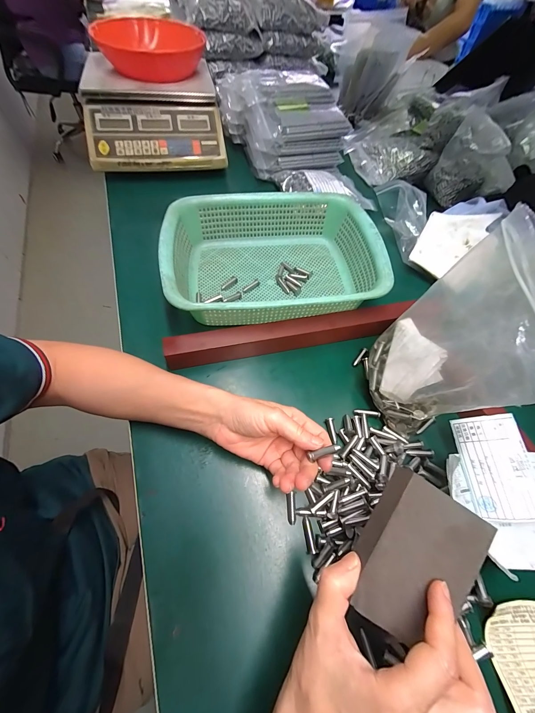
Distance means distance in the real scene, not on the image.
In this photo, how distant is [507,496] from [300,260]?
40.5cm

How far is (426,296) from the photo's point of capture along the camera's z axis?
0.29 metres

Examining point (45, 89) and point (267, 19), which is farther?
point (45, 89)

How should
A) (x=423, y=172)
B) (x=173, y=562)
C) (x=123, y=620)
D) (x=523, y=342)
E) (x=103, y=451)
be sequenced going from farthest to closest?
(x=423, y=172) > (x=103, y=451) > (x=123, y=620) > (x=173, y=562) > (x=523, y=342)

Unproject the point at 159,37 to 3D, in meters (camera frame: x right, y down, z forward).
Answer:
(-0.231, -0.683, 0.576)

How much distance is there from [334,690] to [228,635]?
4.19 inches

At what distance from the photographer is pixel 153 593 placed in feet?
0.77

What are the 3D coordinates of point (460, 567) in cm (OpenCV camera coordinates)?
(13.3, 14.6, 18.6)

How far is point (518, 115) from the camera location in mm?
539

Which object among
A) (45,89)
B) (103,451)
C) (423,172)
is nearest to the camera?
(103,451)

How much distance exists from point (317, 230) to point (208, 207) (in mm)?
187

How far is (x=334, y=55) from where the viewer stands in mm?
867

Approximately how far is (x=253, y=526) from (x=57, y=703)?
0.25 meters

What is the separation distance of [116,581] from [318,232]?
596 millimetres

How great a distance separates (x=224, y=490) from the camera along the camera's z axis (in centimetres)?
28.2

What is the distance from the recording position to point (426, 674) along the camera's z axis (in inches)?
5.84

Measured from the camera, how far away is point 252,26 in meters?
0.67

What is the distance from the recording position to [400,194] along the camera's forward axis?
499mm

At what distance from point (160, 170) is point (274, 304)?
429mm

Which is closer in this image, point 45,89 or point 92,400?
point 92,400

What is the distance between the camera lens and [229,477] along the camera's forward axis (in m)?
0.29

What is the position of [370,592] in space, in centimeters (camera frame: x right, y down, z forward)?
(6.9, 15.8, 18.1)
